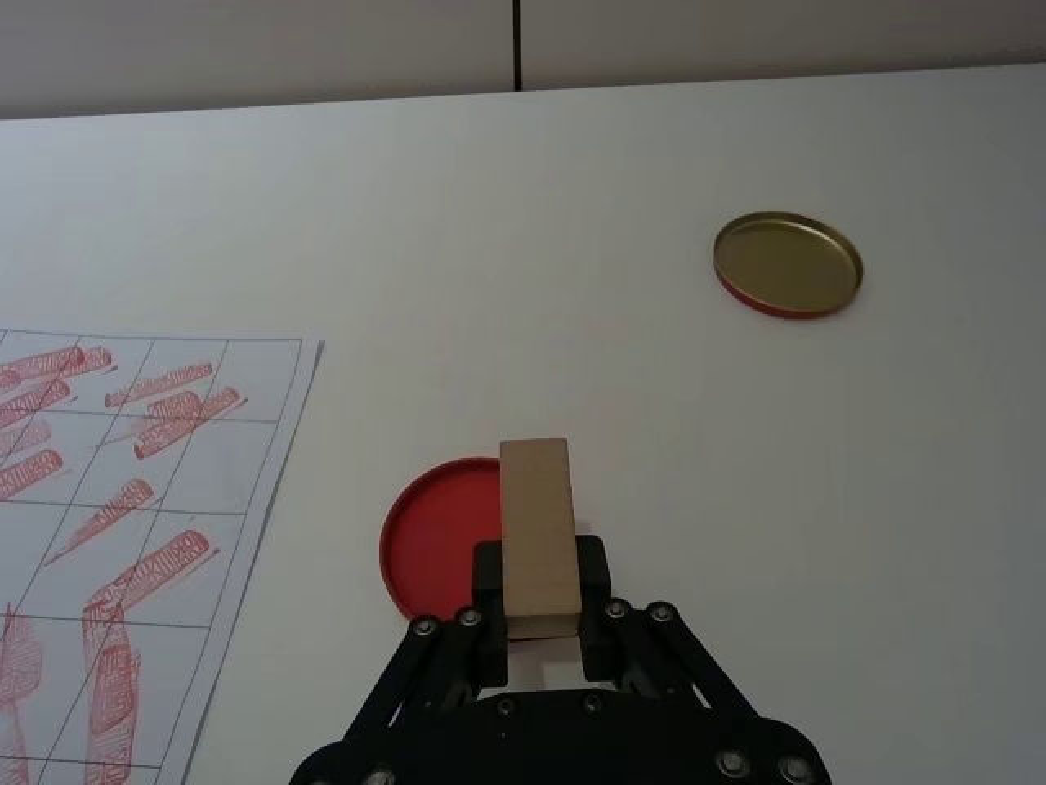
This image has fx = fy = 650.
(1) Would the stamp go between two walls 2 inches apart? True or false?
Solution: True
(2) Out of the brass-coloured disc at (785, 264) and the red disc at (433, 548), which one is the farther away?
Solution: The brass-coloured disc is more distant.
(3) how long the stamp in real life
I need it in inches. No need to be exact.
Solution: 2 inches end to end.
